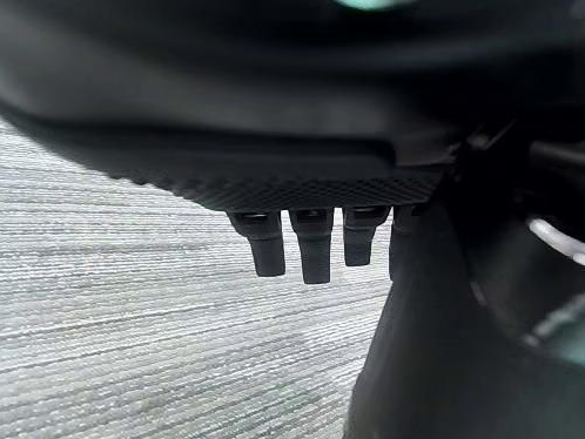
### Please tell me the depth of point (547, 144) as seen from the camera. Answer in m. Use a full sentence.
Point (547, 144) sits 0.056 m from the camera.

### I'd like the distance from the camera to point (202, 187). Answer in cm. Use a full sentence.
Looking through the camera, point (202, 187) is about 8.3 cm away.

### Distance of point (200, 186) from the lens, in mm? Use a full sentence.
Point (200, 186) sits 82 mm from the camera.

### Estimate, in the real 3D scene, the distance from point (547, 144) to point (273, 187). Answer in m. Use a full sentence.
Taking depth into account, point (547, 144) and point (273, 187) are 0.053 m apart.

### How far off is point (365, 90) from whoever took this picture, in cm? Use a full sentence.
Seen from the camera, point (365, 90) lies at a depth of 4.9 cm.

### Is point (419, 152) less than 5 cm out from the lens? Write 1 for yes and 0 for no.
0

